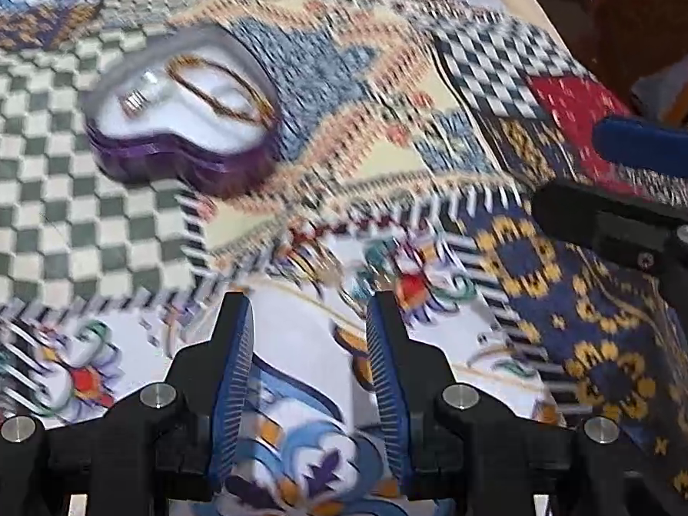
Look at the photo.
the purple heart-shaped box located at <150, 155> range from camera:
0.222 metres.
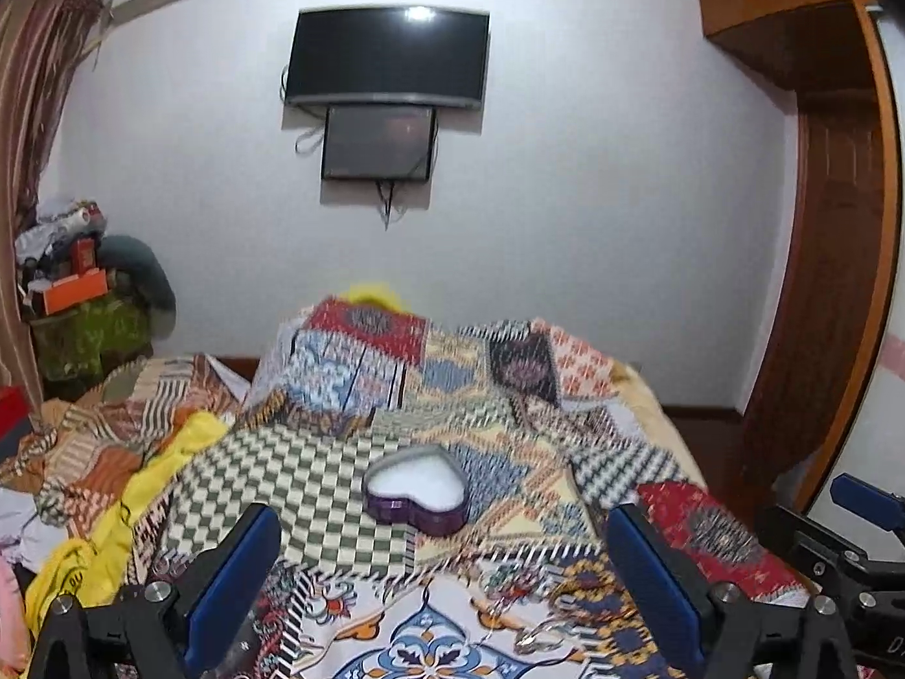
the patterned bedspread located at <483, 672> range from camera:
0.193 metres.
